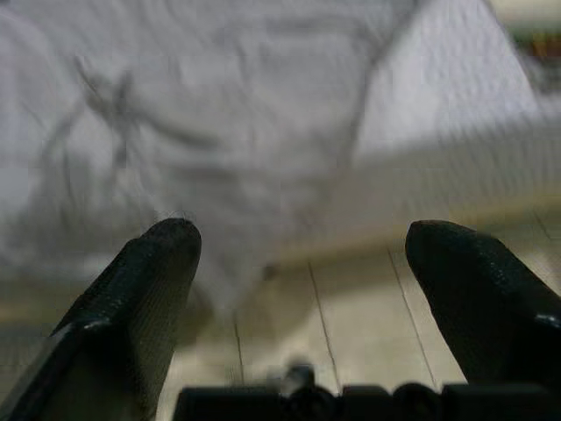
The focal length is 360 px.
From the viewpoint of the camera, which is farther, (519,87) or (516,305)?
(519,87)

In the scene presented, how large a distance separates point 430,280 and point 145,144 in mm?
364

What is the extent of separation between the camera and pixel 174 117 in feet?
1.28

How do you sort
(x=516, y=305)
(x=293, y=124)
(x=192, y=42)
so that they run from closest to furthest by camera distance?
(x=516, y=305) → (x=293, y=124) → (x=192, y=42)

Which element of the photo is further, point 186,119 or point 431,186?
point 431,186

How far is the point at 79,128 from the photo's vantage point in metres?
0.41

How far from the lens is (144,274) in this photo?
6.9cm

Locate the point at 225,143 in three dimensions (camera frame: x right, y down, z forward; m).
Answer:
(-0.058, -0.068, 0.382)

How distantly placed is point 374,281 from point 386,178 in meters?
0.41

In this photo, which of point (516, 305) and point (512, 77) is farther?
point (512, 77)

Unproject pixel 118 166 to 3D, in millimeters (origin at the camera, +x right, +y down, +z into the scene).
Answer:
(-176, -45, 388)

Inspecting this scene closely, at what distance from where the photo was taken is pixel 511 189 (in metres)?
0.59

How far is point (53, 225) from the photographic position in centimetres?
39.1

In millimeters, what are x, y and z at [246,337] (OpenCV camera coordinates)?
(-71, 276, 759)

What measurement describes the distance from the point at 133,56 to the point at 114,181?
0.603 ft

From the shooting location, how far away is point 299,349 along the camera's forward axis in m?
0.75

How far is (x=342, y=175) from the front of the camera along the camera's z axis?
1.409ft

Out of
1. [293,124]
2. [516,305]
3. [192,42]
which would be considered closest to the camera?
[516,305]

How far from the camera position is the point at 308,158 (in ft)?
1.32

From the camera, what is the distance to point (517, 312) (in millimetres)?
61

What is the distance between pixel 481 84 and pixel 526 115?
0.07 meters

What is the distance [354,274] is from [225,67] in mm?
563

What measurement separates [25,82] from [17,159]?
0.388 ft
